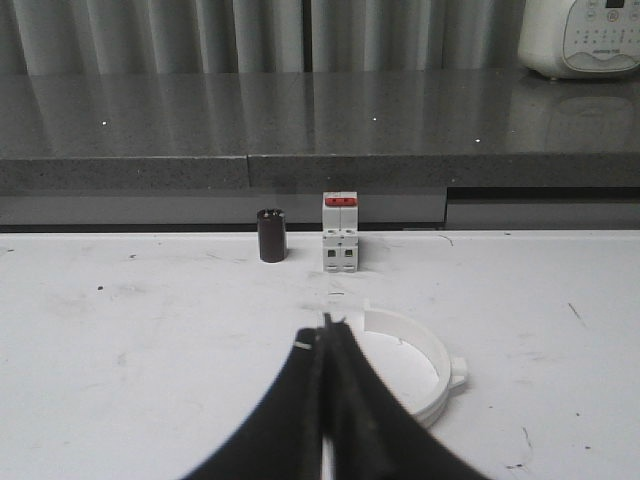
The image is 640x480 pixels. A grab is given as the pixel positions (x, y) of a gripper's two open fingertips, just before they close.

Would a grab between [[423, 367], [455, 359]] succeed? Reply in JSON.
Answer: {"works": true}

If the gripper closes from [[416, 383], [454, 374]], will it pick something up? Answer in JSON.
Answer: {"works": false, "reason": "finger_hits_object"}

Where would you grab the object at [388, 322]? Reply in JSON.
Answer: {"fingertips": [[412, 356], [449, 350]]}

